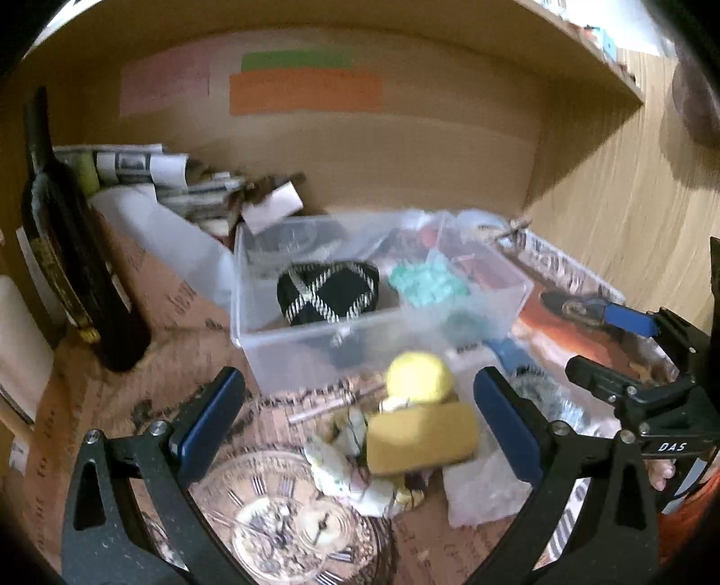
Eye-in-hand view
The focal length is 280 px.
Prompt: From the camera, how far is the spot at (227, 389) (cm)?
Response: 8.8 centimeters

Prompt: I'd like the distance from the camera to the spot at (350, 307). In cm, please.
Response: 23.1 centimeters

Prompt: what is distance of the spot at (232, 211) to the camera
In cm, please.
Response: 28.0 centimeters

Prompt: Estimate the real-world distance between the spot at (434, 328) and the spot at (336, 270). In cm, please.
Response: 10.3 centimeters

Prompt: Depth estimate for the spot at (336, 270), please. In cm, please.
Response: 25.5 centimeters

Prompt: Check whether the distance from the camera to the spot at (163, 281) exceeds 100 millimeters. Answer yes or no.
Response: yes

